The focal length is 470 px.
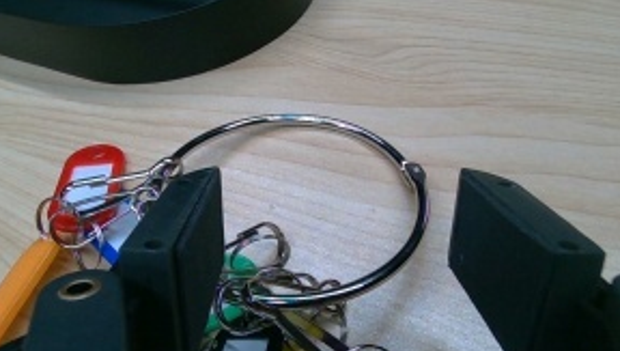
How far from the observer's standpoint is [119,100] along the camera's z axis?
204mm

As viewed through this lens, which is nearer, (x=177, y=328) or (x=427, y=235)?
(x=177, y=328)

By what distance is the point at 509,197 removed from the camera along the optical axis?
0.088 metres

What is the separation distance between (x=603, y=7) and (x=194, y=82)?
18.2cm

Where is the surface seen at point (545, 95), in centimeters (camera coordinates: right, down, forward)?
(8.8, -3.0, 17.6)

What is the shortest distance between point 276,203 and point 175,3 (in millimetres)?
153

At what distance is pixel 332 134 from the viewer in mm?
175

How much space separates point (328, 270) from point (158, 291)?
7.3cm

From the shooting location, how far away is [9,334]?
0.436ft

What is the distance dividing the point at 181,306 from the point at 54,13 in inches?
10.09

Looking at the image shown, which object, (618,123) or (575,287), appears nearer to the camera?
(575,287)

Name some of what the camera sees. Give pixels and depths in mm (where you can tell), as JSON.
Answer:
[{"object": "tagged key ring", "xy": [319, 209]}, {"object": "black oval tray", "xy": [168, 44], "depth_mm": 193}, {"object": "wooden table", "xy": [545, 59], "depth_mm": 190}]

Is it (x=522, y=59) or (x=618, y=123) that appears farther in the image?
(x=522, y=59)

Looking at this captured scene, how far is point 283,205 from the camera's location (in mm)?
155

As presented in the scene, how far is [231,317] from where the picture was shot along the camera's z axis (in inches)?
4.54

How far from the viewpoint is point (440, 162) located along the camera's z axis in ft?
0.526

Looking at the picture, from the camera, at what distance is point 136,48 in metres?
0.194

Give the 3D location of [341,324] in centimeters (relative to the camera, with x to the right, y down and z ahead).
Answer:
(0.8, 4.0, 12.3)
